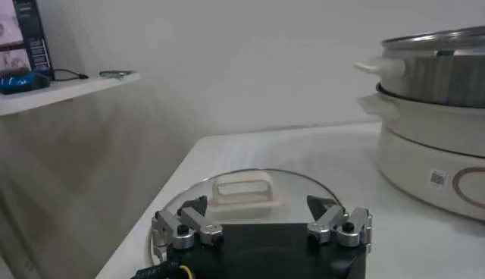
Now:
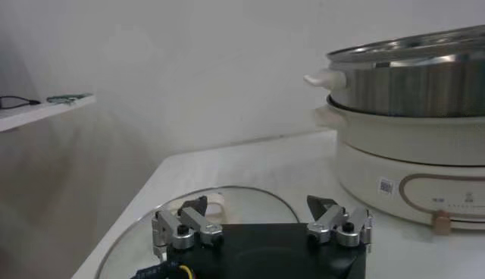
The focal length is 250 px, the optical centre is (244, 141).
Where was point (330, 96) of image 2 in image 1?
[379, 84]
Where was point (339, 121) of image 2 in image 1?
[390, 110]
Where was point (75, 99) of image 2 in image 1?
[124, 75]
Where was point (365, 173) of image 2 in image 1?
[414, 164]
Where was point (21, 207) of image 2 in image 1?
[64, 174]
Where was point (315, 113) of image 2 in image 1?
[363, 101]
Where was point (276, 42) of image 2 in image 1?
[320, 28]
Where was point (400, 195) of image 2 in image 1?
[453, 188]
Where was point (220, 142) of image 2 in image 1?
[254, 126]
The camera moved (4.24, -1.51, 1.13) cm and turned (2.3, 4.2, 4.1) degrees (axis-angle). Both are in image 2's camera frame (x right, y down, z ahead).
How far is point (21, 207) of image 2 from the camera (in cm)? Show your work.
Same point in image 1: (64, 174)
Lens distortion: small
Corrected for the turn = (64, 174) rotated by (-2.3, -4.2, -4.1) degrees = (37, 201)
Disparity in x = 37 - 21 = 16 px
Pixels from centre = 37 - 244 = -207 px
Depth = (focal length × move right - pixels from centre × move ahead) / disparity = (250 × 4.24 - (-207) × 1.13) / 16 = (1060 - (-233.91)) / 16 = 1293.91 / 16 = 80.9 cm
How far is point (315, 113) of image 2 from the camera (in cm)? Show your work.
Same point in image 1: (363, 101)
Lens distortion: small
Corrected for the turn = (363, 101) rotated by (-2.3, -4.2, -4.1) degrees = (338, 105)
Disparity in x = 338 - 315 = 23 px
Pixels from centre = 338 - 244 = 94 px
Depth = (focal length × move right - pixels from centre × move ahead) / disparity = (250 × 4.24 - 94 × 1.13) / 23 = (1060 - 106.22) / 23 = 953.78 / 23 = 41.5 cm
